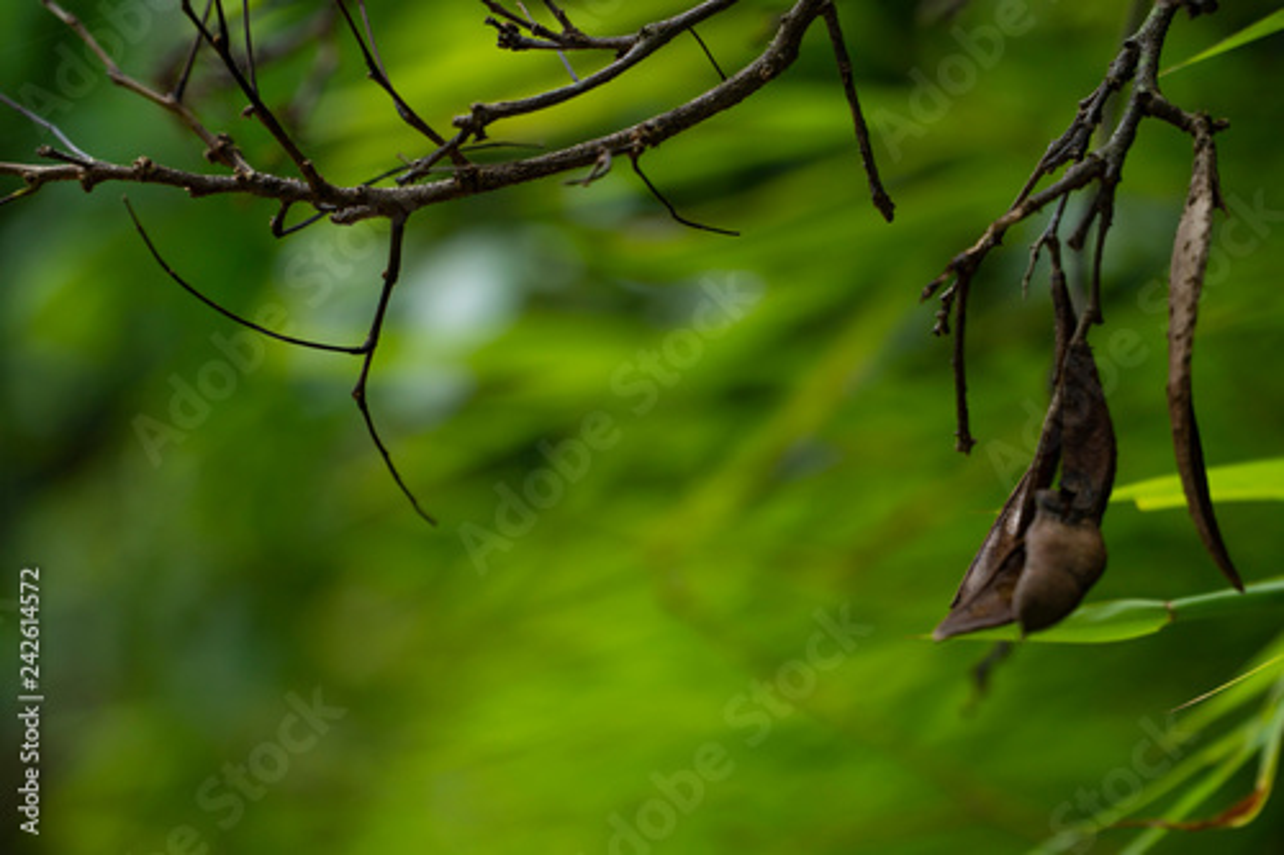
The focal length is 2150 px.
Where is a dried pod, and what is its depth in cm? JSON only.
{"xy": [1185, 342], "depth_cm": 43.6}
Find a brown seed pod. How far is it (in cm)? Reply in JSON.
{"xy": [1056, 563], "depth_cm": 44.1}
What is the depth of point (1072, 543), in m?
0.45
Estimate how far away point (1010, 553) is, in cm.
46.2
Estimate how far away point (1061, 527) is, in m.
0.45
